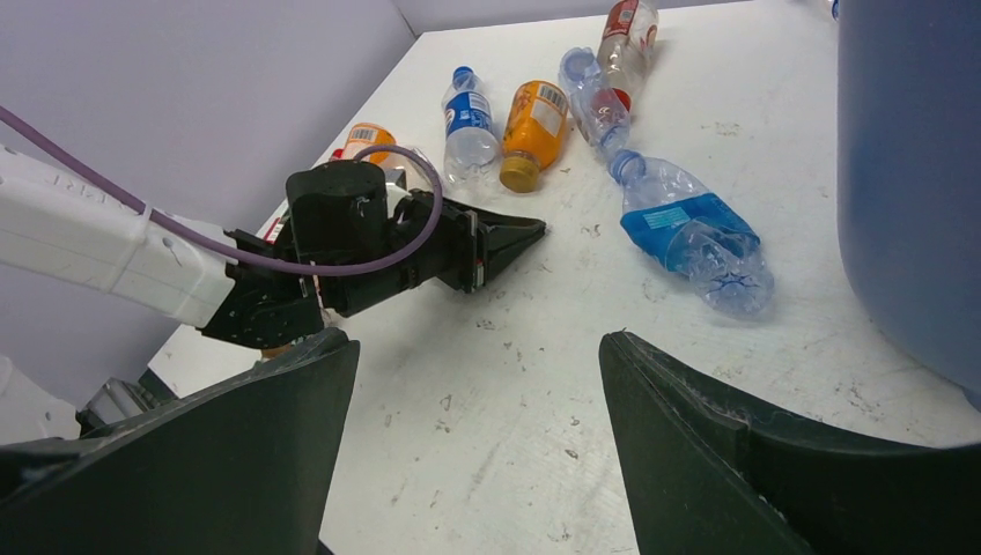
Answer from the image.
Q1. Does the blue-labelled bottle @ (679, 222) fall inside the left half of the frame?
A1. No

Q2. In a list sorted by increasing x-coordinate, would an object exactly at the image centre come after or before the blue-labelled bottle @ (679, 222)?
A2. Before

